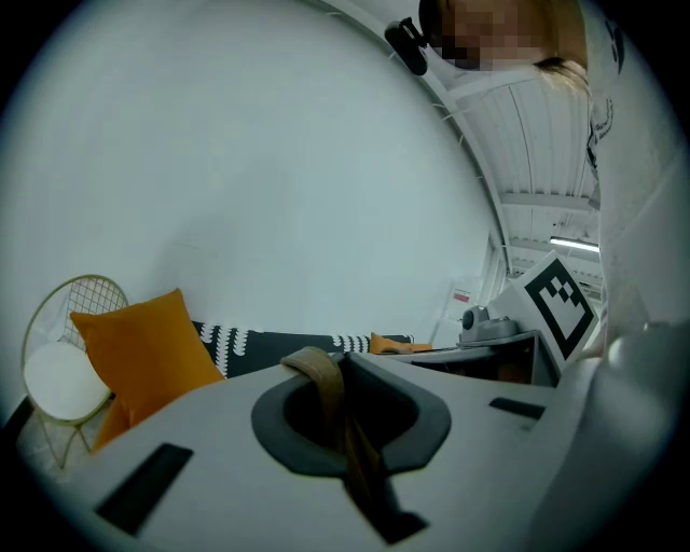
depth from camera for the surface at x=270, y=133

approximately 533 mm

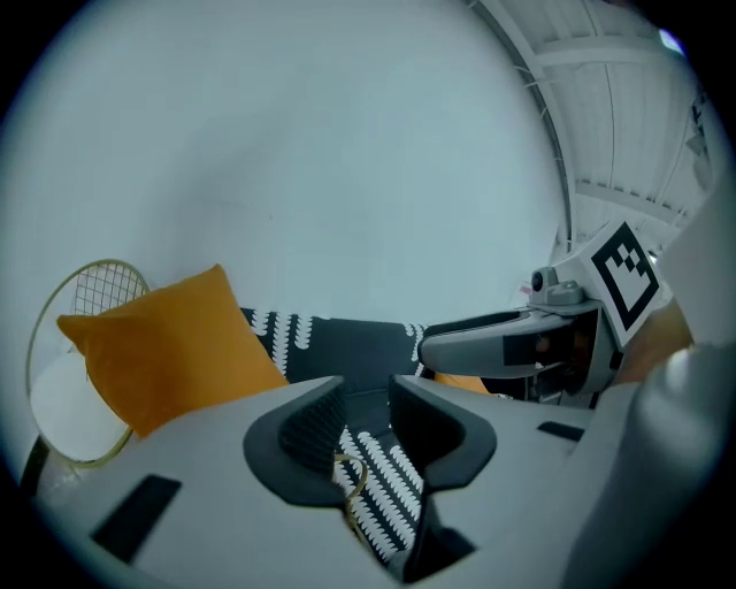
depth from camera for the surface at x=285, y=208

approximately 443 mm

